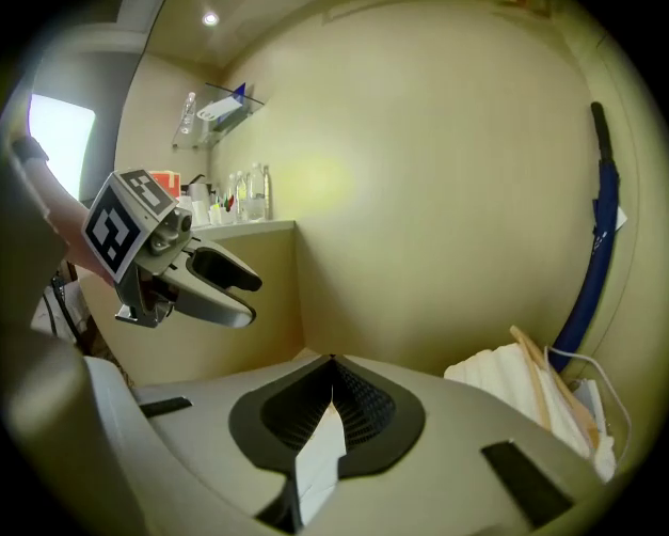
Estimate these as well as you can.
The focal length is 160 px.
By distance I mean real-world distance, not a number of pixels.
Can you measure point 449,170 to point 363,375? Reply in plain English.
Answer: My estimate is 16.1 in.
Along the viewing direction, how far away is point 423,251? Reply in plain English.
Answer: Maybe 14.0 in.
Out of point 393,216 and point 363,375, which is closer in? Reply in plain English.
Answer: Should be point 363,375.
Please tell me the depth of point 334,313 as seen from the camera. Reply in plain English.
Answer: 21.6 in, roughly.
